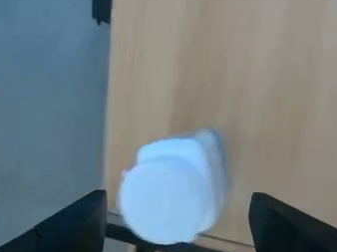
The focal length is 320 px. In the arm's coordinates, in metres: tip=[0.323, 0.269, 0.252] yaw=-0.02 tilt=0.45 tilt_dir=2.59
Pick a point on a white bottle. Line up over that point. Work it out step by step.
White bottle: at (170, 189)
Spot straight below the gripper: (204, 185)
Offset right in the image: about -0.014 m
Offset up in the image: about -0.001 m
Image right, in the arm's axes = (cos(yaw), sin(yaw)) = (cos(-0.02), sin(-0.02)) = (1.000, -0.020)
Image up, in the arm's axes = (-sin(yaw), cos(yaw)) = (0.020, 1.000)
Move = offset right * image right + offset up * image up = -0.014 * (1.000, -0.020) + (-0.001) * (0.020, 1.000) = (-0.014, -0.001) m
Goal = tip + move = (0.323, 0.269) + (-0.014, -0.001) = (0.309, 0.268) m
Distance to move = sqrt((-0.014)^2 + (-0.001)^2) = 0.014 m
Lined up before the move (within 0.02 m)? 0.014 < 0.02, so yes
